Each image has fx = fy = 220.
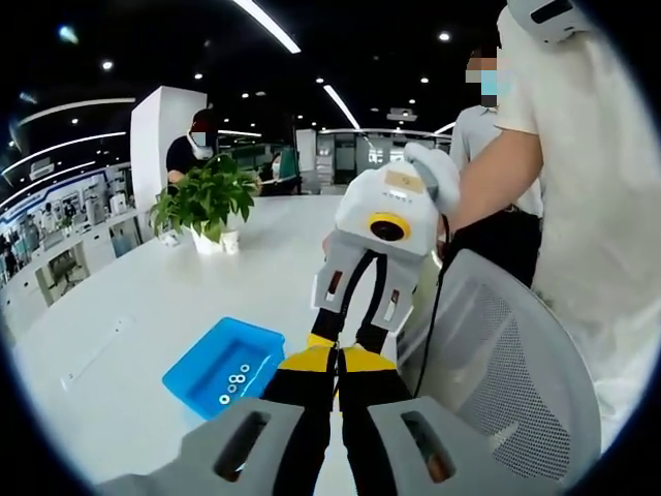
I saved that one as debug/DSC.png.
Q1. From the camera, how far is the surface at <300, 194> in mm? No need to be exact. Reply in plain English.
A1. Relative to the camera, the surface at <300, 194> sits at a depth of 1911 mm.

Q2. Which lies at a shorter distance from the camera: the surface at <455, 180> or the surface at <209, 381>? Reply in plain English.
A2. Out of the surface at <455, 180> and the surface at <209, 381>, closest to the camera is the surface at <455, 180>.

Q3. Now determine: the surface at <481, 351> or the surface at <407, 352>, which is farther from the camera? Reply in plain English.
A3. Checking the surface at <481, 351> against the surface at <407, 352>, the farther from the camera turns out to be the surface at <407, 352>.

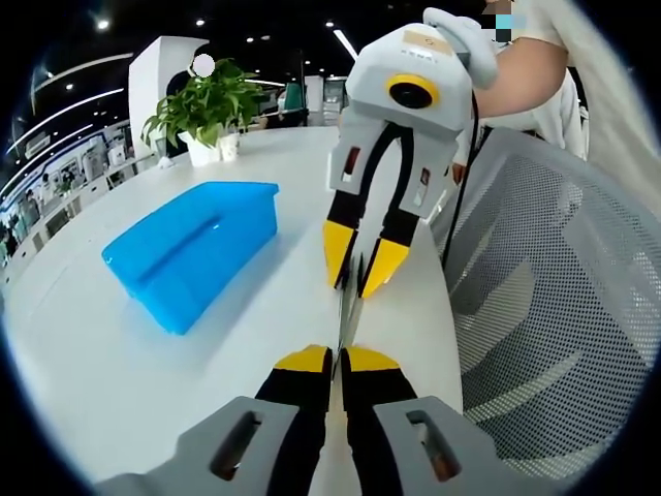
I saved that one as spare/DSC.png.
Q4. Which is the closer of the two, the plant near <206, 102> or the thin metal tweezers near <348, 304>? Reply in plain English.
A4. Of the plant near <206, 102> and the thin metal tweezers near <348, 304>, the shallower in depth is the thin metal tweezers.

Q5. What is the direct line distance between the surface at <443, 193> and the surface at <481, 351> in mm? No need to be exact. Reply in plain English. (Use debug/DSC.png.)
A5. Measured in 3D, the distance from the surface at <443, 193> to the surface at <481, 351> is 234 mm.

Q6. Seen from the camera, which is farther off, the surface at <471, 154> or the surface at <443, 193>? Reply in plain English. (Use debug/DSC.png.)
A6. Of the surface at <471, 154> and the surface at <443, 193>, the more distant from the viewpoint is the surface at <471, 154>.

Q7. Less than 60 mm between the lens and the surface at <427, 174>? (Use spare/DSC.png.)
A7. Nope

